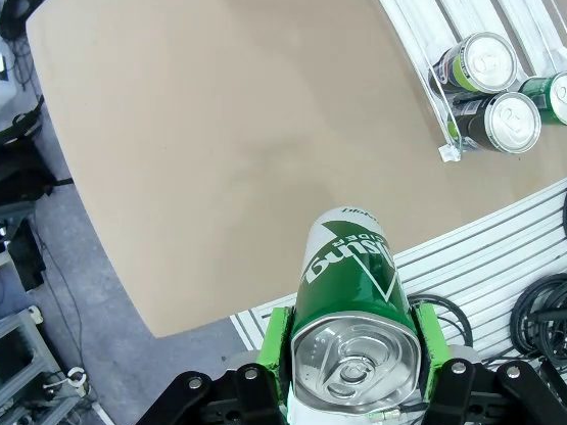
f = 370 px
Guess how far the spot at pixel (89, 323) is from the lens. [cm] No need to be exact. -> 169
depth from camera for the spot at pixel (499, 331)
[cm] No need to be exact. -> 62
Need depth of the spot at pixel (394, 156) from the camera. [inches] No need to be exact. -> 17
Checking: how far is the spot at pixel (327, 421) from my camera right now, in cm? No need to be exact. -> 51
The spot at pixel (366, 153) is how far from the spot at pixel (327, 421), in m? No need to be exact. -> 0.41
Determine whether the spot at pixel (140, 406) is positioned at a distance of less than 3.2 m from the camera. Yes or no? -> Yes
